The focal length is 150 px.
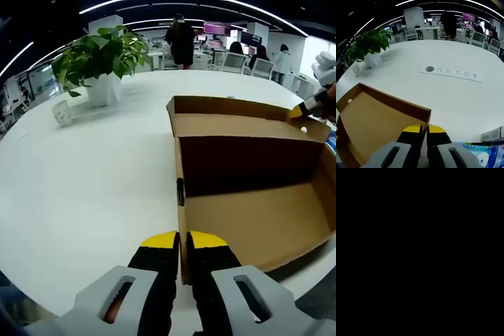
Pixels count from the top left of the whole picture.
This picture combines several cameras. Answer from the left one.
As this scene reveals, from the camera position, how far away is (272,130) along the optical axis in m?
0.23

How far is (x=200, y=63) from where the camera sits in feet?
7.96

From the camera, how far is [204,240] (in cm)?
9.0

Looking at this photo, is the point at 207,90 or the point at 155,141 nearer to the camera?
the point at 155,141

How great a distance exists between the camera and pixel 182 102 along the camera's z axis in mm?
274

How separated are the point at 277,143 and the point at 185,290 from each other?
23.2 cm

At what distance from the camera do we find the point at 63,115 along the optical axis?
0.40 m

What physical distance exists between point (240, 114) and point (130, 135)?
0.26 meters

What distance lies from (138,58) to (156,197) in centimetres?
50.1

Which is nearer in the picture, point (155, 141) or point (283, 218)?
point (283, 218)

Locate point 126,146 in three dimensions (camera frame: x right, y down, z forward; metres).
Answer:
(-0.092, -0.048, 0.313)

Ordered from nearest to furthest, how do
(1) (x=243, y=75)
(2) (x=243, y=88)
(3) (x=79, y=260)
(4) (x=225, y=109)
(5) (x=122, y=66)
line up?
(3) (x=79, y=260)
(4) (x=225, y=109)
(5) (x=122, y=66)
(2) (x=243, y=88)
(1) (x=243, y=75)

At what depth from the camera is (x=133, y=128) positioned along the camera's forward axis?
357 millimetres

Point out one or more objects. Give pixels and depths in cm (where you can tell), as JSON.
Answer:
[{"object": "white table", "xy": [81, 182], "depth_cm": 25.2}, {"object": "small white cup", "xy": [61, 112]}, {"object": "hinged lid", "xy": [235, 115], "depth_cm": 28.0}, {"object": "potted plant", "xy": [99, 59], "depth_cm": 32.0}, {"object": "open brown cardboard shoe box", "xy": [270, 210], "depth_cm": 17.2}]

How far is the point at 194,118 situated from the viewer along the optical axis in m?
0.26

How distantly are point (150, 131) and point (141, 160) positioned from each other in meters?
0.10

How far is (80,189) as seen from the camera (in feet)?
0.79

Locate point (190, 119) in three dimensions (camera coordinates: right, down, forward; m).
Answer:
(0.040, -0.087, 0.257)
